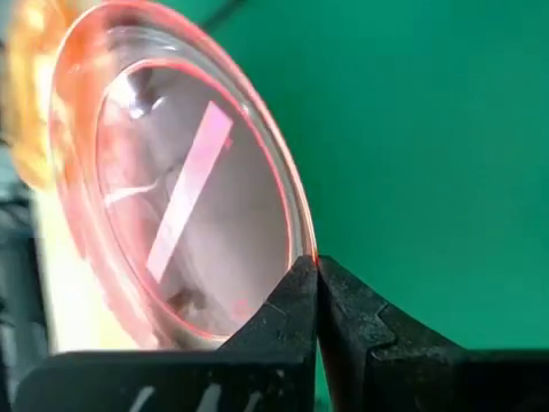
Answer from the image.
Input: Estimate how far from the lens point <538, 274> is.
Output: Roughly 21.9 centimeters from the viewpoint.
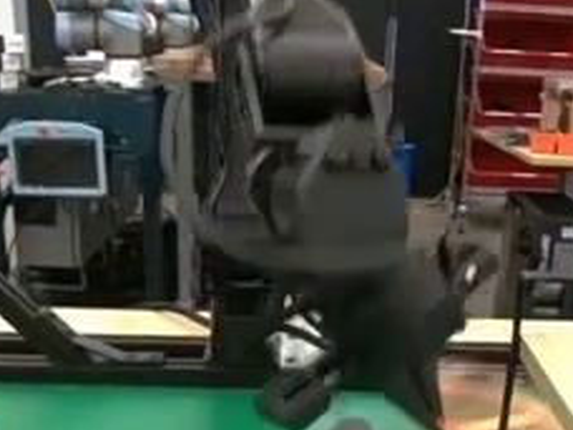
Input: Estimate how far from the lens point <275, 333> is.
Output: Roughly 67.6 centimeters from the viewpoint.
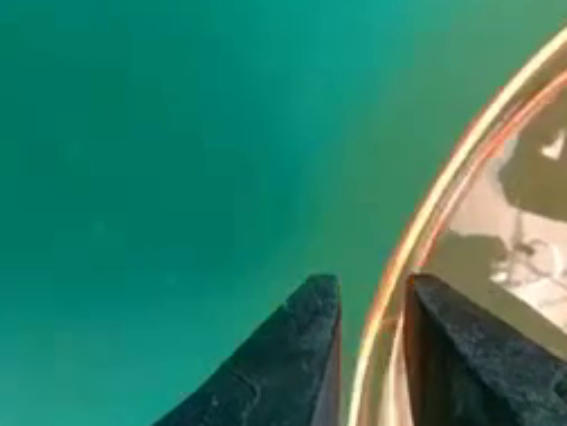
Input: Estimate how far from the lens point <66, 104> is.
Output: Roughly 8.9 centimeters from the viewpoint.
